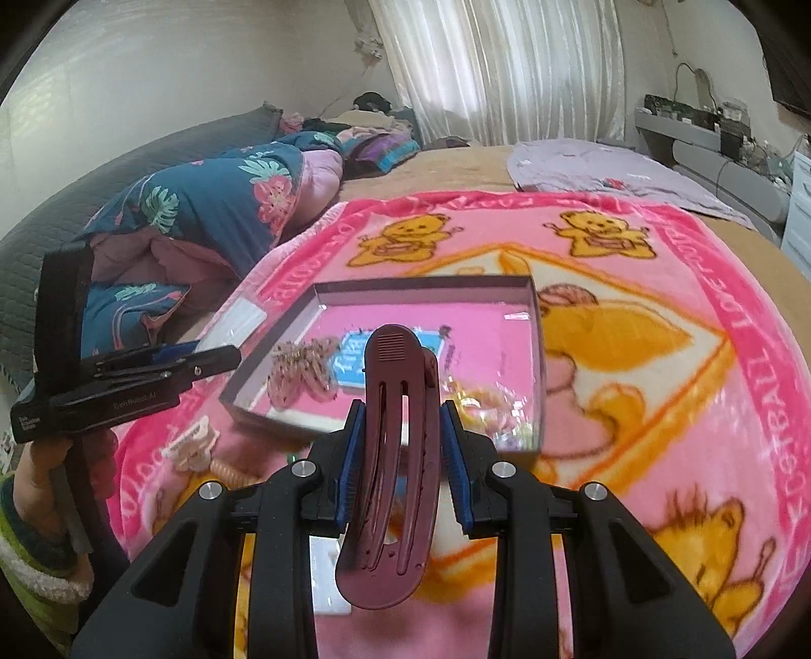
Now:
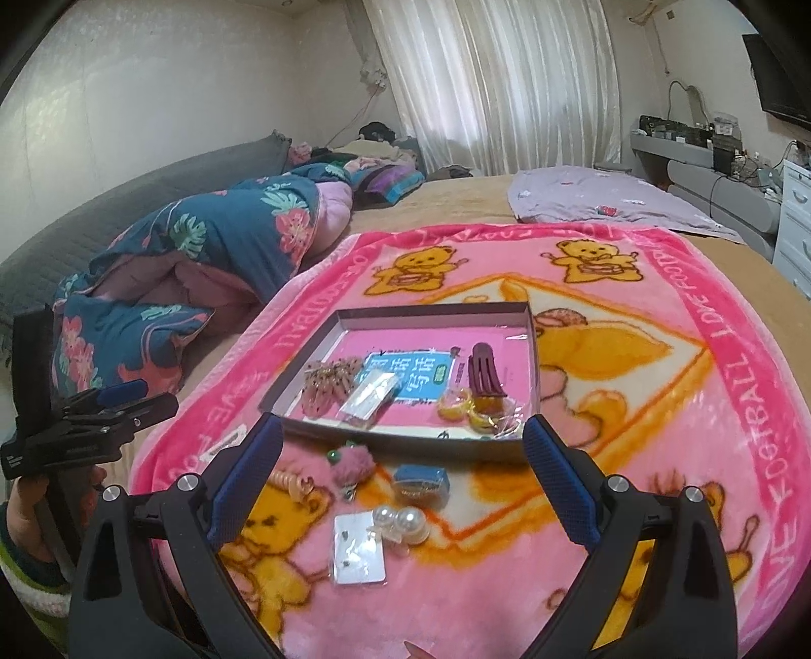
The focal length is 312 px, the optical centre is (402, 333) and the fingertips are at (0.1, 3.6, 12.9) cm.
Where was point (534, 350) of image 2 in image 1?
[538, 332]
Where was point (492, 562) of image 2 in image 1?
[480, 595]
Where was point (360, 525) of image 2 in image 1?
[322, 548]
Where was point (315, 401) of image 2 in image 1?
[281, 390]
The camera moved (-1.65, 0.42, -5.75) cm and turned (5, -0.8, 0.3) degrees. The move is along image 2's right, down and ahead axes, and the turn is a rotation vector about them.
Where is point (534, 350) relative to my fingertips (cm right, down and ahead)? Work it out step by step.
Match in image 1: (538, 332)
Lens distortion: too large to triangulate
Estimated depth ≈ 32.9 cm
Right of the camera ≈ 14.9 cm
Down from the camera ≈ 2.0 cm
From the fingertips = (right, down, depth) - fingertips = (14.9, 2.0, 32.9) - (0.1, 3.6, 12.9) = (14.8, -1.6, 20.0) cm
Between the fingers? no
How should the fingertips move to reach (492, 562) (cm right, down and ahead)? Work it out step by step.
Match in image 1: (480, 595)
Lens distortion: too large to triangulate
Estimated depth ≈ 18.0 cm
Right of the camera ≈ 6.8 cm
Down from the camera ≈ 17.3 cm
From the fingertips = (right, down, depth) - fingertips = (6.8, 17.3, 18.0) - (0.1, 3.6, 12.9) = (6.7, 13.7, 5.1) cm
Between the fingers? no
